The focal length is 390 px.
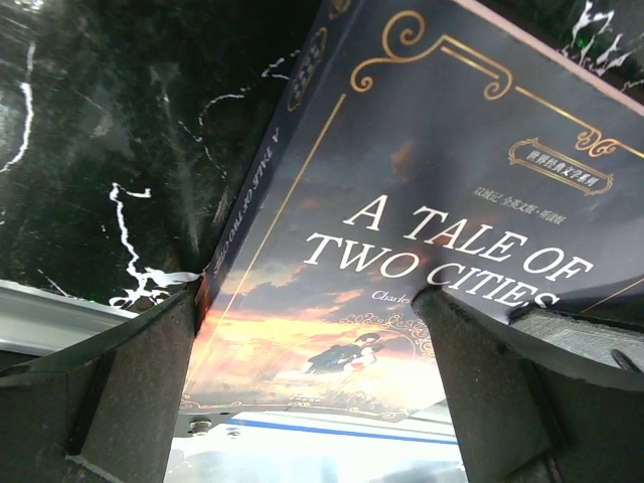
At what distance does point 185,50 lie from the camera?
8.5 cm

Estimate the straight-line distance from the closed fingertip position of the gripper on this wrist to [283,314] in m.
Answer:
0.018

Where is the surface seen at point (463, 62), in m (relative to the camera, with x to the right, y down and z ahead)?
(0.028, -0.036, 0.077)

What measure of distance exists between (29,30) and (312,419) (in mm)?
288

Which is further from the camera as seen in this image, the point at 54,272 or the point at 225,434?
the point at 225,434

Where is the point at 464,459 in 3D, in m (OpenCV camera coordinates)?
(0.040, 0.061, 0.110)

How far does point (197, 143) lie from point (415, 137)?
56mm

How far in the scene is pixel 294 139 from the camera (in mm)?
87

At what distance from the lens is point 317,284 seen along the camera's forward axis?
127 mm

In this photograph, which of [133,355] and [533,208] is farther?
[533,208]

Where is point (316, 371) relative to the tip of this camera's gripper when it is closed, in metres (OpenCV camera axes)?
(-0.001, 0.038, 0.027)

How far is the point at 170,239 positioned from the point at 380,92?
0.085 meters

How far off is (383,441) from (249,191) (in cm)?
37.0

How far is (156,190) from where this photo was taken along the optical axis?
113 millimetres

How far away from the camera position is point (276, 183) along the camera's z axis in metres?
0.095

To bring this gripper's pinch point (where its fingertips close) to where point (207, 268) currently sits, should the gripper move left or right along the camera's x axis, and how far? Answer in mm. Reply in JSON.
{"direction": "left", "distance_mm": 40}

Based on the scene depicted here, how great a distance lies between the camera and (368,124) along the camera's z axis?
0.085 metres

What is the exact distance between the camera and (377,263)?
0.122m

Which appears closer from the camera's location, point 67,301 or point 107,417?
point 107,417

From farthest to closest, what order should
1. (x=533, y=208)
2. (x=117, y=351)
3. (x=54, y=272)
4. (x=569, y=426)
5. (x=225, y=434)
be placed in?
1. (x=225, y=434)
2. (x=54, y=272)
3. (x=533, y=208)
4. (x=117, y=351)
5. (x=569, y=426)

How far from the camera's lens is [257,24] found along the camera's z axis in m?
0.083

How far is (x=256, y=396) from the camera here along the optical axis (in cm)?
19.0

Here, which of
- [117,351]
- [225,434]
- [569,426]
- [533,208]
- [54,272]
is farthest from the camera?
[225,434]

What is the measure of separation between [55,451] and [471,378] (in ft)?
0.304

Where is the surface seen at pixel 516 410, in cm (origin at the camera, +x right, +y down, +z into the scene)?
(4.0, 3.4, 8.0)

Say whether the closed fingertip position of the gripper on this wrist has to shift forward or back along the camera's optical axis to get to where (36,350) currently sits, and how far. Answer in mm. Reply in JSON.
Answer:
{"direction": "forward", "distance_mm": 21}

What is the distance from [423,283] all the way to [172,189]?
85 mm
